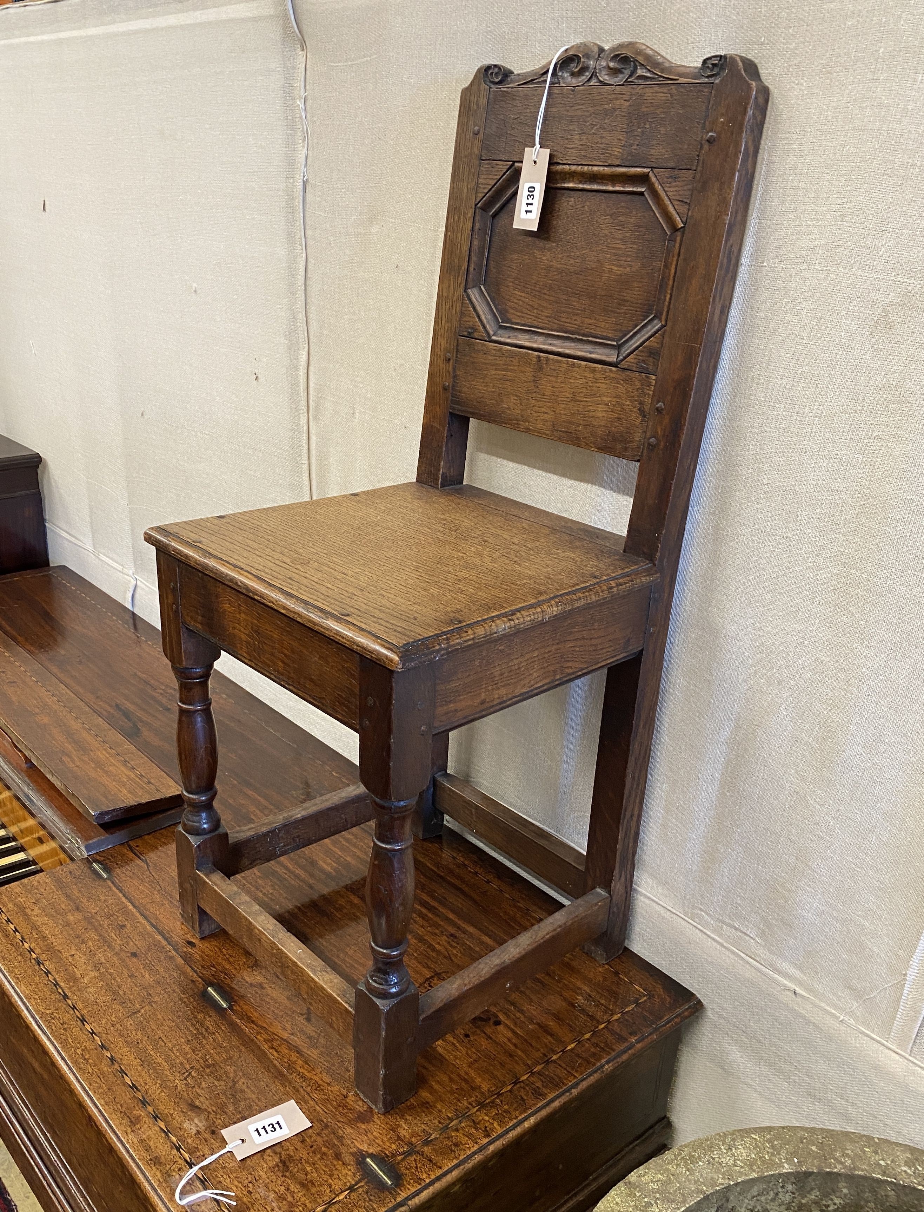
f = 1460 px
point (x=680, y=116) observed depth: 1.16 metres.
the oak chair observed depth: 1.22 metres.
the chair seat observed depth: 1.20 metres.
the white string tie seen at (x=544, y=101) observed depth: 1.24 metres.
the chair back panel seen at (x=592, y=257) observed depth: 1.25 metres.
